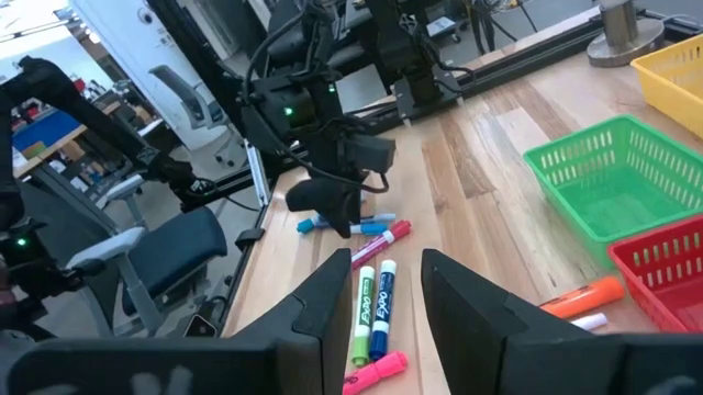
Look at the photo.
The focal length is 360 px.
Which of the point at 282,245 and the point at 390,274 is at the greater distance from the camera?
point at 282,245
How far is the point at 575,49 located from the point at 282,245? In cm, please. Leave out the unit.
61.7
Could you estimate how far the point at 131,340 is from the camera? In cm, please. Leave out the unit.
3.6
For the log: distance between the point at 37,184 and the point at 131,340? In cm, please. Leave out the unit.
369.3
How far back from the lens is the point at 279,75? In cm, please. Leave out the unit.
39.8
